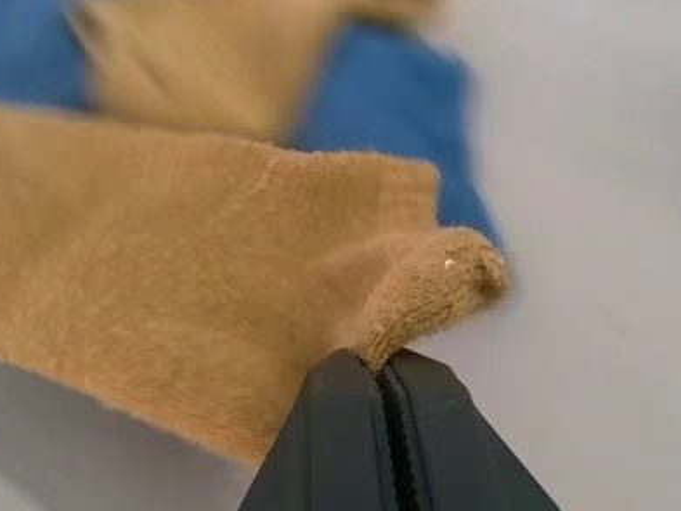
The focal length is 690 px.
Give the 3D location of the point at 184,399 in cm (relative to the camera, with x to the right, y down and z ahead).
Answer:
(-2.6, 2.4, 11.0)

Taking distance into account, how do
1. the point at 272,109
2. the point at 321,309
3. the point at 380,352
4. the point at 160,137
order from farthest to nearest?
the point at 272,109, the point at 160,137, the point at 321,309, the point at 380,352

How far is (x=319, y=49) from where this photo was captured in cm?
26.1

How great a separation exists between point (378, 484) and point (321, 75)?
0.205 meters

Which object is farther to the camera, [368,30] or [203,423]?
[368,30]

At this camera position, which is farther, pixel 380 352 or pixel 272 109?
pixel 272 109

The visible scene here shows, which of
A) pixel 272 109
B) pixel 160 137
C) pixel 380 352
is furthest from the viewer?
pixel 272 109

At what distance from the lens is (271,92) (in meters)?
0.237

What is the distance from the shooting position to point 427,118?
23.6 cm

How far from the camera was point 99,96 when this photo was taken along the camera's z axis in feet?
0.743

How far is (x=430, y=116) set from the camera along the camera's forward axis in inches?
9.34

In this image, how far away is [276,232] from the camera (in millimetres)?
132

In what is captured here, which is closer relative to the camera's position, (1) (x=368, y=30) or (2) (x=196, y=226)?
(2) (x=196, y=226)

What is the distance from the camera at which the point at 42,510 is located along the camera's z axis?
122 millimetres

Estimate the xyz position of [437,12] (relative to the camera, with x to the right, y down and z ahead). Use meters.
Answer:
(0.039, -0.098, 0.289)

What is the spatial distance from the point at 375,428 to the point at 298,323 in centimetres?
4.6

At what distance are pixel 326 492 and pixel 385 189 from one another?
79 millimetres

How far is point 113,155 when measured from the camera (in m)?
0.159

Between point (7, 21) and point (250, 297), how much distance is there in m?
0.211

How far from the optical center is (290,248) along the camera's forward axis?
129 mm

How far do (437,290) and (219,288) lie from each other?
47mm

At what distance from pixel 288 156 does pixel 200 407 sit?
0.057 meters

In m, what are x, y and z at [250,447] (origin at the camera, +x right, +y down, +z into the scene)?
(-0.013, 0.029, 0.100)
